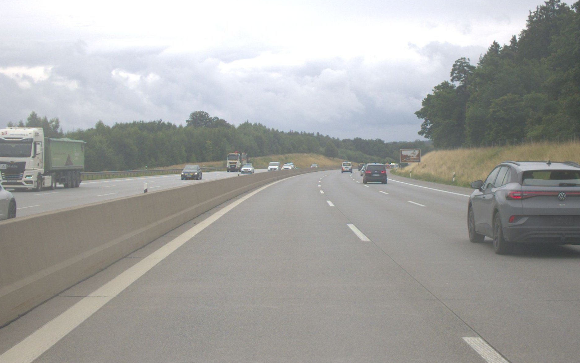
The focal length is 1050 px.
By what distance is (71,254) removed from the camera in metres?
12.9

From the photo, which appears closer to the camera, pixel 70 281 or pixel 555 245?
pixel 70 281

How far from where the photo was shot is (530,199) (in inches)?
640

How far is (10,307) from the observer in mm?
9716

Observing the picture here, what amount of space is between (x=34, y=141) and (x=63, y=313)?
2151 inches

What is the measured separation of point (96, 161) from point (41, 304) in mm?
66381

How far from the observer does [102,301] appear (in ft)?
37.7

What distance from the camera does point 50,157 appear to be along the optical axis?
6357 cm

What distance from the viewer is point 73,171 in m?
70.8

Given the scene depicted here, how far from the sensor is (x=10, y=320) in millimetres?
9672

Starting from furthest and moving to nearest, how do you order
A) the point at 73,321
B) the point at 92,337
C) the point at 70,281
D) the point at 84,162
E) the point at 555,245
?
the point at 84,162
the point at 555,245
the point at 70,281
the point at 73,321
the point at 92,337

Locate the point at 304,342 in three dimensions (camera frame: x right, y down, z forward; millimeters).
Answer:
(121, 1364, 9000)

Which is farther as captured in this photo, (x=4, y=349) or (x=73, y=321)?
(x=73, y=321)

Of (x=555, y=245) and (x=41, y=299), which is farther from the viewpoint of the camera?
(x=555, y=245)

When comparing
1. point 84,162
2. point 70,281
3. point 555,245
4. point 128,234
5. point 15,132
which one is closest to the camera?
point 70,281

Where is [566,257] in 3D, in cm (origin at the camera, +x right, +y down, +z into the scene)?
(458, 126, 1745)

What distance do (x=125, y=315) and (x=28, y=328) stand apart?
120 cm

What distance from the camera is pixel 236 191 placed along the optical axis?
43.6 meters

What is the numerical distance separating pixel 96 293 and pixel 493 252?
8.47 meters

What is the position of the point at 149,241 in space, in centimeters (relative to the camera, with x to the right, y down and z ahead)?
(-250, 107, 1872)

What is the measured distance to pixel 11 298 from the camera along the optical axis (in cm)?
977

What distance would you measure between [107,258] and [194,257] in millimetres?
2491

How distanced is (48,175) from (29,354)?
185 feet
